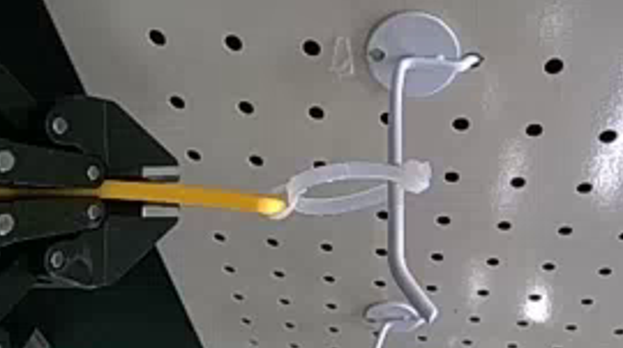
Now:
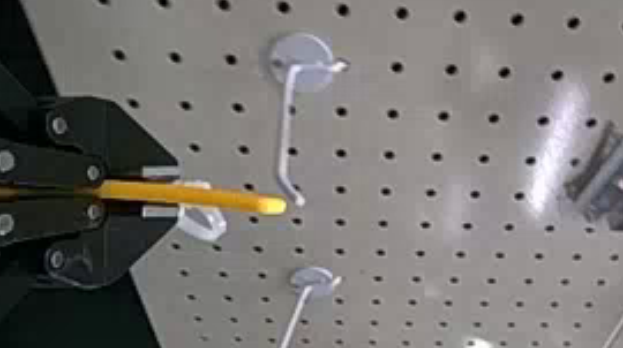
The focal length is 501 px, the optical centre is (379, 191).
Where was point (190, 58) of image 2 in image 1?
[253, 45]
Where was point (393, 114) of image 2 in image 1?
[534, 130]
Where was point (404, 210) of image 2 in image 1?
[527, 250]
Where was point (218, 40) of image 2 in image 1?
[294, 19]
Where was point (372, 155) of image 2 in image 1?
[495, 181]
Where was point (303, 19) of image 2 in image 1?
out of view
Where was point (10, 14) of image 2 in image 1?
out of view
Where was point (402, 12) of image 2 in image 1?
out of view
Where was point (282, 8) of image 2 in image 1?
out of view
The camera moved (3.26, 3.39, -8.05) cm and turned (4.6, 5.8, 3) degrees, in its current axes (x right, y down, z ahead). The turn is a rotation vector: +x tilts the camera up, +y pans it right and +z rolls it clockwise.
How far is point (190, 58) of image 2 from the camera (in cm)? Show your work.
Same point in image 1: (253, 45)
Lens distortion: small
Corrected for the turn = (253, 45) rotated by (-4.6, -5.8, -3) degrees = (194, 92)
Shift in y = 92 - 58 = 34 px
Pixels from centre = 92 - 191 = -99 px
Depth = (focal length × move down - pixels from centre × move ahead) / shift = (501 × 3.39 - (-99) × (-8.05)) / 34 = (1698.39 - 796.95) / 34 = 901.44 / 34 = 26.5 cm
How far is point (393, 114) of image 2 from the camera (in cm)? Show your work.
Same point in image 1: (534, 130)
Lens distortion: small
Corrected for the turn = (534, 130) rotated by (-4.6, -5.8, -3) degrees = (477, 165)
Shift in x = 477 - 393 = 84 px
Pixels from centre = 477 - 379 = 98 px
Depth = (focal length × move right - pixels from centre × move ahead) / shift = (501 × 3.26 - 98 × (-8.05)) / 84 = (1633.26 - (-788.9)) / 84 = 2422.16 / 84 = 28.8 cm
